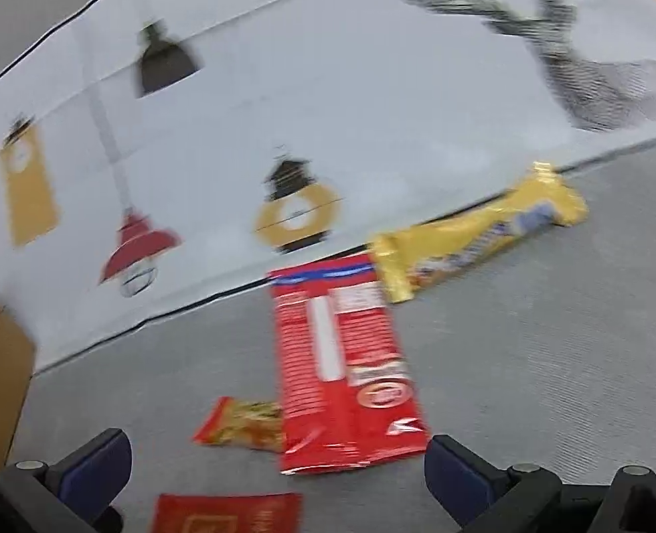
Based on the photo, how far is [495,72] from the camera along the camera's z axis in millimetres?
337

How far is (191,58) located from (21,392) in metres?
0.313

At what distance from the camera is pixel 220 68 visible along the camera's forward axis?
1.250ft

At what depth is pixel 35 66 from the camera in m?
0.408

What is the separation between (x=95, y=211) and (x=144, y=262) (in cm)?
7.2

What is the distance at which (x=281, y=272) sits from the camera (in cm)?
30.7

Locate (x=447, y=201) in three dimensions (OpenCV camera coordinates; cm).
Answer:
(7.6, -4.2, 31.3)

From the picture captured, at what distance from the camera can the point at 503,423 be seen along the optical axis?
0.647ft

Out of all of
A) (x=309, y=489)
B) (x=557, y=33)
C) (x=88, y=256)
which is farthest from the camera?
(x=88, y=256)

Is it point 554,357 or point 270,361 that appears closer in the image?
point 554,357

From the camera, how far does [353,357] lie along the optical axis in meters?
0.239

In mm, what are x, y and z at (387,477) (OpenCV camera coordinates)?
(27, 88, 199)

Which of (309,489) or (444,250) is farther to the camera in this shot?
(444,250)

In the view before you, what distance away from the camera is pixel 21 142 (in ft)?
1.350

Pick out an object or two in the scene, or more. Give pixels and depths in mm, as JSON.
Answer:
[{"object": "shiny yellow bar", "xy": [475, 233], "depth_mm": 265}, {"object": "long glossy red wrapper", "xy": [340, 370], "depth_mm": 233}]

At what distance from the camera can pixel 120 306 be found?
0.368 meters

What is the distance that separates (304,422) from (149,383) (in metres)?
0.134

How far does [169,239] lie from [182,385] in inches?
5.22
